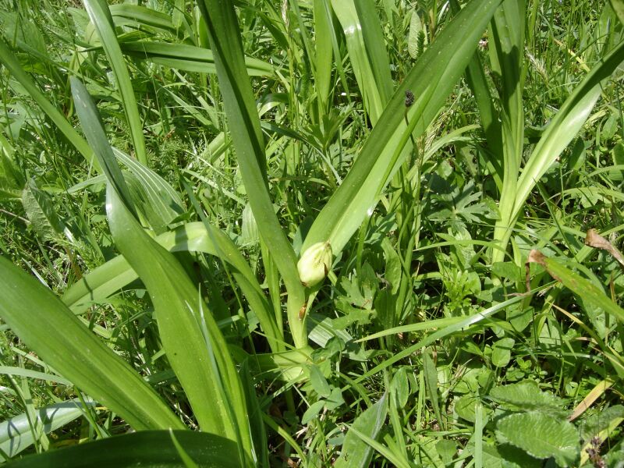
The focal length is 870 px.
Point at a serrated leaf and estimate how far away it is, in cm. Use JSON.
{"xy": [526, 397], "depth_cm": 57.7}
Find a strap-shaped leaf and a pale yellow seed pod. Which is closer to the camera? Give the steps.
Strap-shaped leaf: pixel (171, 304), depth ≈ 52.5 cm
Pale yellow seed pod: pixel (315, 264), depth ≈ 60.3 cm
Compare the depths: 52.5 < 60.3
Closer: strap-shaped leaf
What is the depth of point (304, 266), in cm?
60.6
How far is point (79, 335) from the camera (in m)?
0.499
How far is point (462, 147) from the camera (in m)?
0.763
